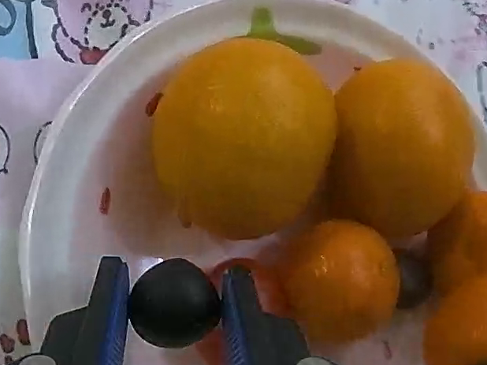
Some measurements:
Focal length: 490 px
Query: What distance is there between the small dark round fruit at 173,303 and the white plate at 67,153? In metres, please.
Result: 0.06 metres
